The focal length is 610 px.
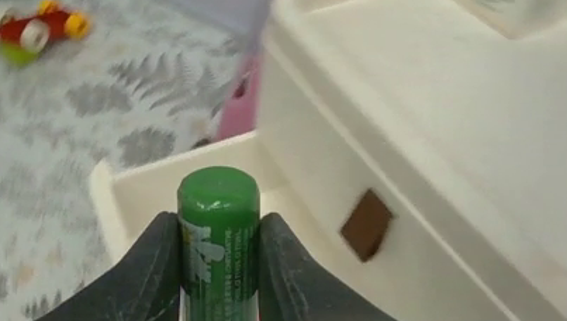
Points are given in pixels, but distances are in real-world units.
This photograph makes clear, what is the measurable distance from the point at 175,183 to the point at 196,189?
0.28 meters

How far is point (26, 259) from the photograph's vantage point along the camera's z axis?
494 mm

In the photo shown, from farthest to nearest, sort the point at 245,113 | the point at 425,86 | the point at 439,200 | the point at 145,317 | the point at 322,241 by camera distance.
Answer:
the point at 245,113 > the point at 322,241 > the point at 425,86 > the point at 439,200 > the point at 145,317

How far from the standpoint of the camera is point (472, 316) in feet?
0.89

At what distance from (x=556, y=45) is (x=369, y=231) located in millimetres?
163

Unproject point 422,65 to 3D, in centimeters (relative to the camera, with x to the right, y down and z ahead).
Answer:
(7.5, -5.2, 34.1)

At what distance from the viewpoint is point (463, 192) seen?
0.27 m

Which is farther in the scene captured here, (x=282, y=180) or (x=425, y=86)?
(x=282, y=180)

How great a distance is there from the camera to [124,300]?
88mm

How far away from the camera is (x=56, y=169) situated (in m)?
0.56

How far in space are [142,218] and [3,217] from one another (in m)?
0.19

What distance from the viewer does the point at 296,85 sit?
1.123 feet

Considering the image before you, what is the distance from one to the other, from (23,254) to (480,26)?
0.39 m

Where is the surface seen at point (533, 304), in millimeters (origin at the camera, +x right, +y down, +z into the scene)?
(93, 54, 240)

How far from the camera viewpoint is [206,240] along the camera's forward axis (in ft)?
0.43

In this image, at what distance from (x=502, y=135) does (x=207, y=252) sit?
0.721 feet

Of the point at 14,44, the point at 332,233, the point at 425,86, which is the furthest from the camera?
the point at 14,44

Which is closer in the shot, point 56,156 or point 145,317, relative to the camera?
point 145,317

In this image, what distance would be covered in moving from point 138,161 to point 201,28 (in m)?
0.23

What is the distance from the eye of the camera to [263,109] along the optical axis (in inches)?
15.50

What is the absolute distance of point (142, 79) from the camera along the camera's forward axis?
66.4cm

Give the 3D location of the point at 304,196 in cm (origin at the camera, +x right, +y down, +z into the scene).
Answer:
(1.2, 2.2, 37.5)

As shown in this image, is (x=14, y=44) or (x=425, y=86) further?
(x=14, y=44)
